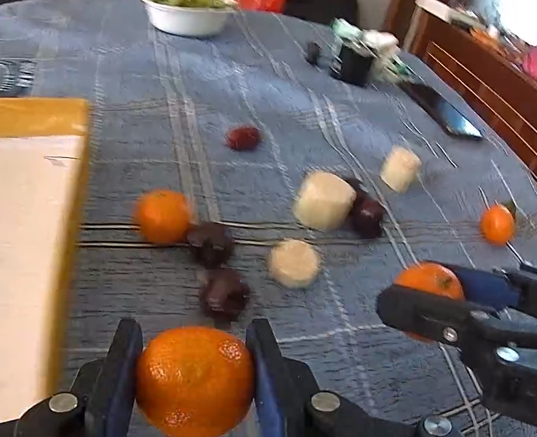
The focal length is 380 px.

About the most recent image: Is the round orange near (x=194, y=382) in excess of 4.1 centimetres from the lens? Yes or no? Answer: yes
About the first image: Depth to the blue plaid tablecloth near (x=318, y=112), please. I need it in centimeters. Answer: around 39.3 centimetres
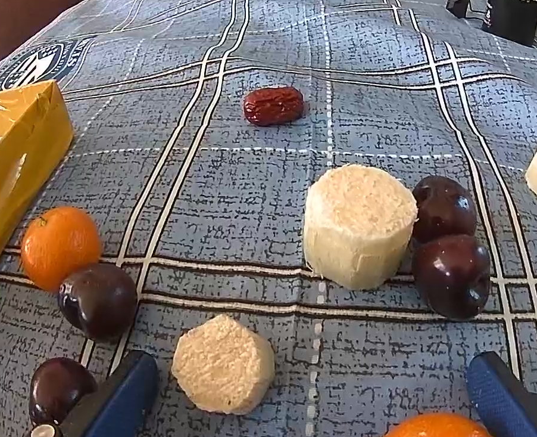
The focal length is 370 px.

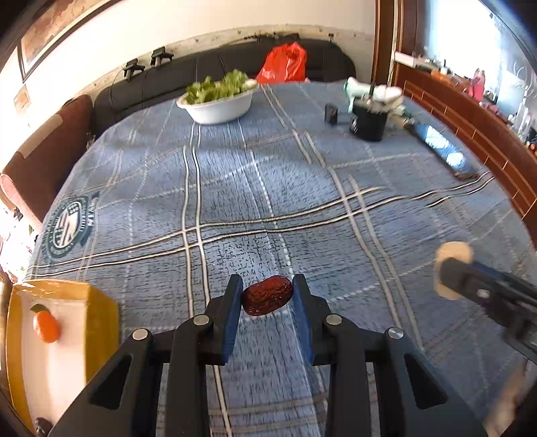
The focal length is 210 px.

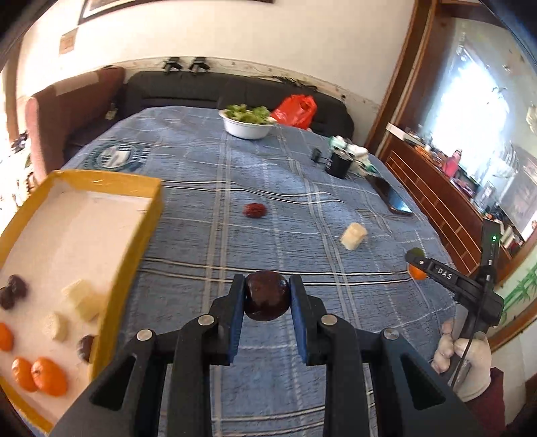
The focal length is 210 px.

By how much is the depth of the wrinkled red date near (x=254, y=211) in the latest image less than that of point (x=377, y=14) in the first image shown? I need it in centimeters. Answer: 146.2 centimetres
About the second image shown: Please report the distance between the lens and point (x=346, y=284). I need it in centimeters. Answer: around 12.5 centimetres
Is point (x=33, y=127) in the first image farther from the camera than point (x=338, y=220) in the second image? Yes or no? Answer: yes
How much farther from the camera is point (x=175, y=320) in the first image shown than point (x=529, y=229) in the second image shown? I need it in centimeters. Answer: 6.1 centimetres
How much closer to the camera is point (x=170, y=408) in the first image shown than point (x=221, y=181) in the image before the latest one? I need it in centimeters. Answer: 13.7 centimetres
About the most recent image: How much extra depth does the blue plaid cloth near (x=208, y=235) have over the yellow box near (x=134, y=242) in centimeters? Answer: around 7.7 centimetres
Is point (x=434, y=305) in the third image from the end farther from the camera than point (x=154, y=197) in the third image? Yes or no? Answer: no
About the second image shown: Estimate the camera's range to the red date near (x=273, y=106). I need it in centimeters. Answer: around 18.1 centimetres
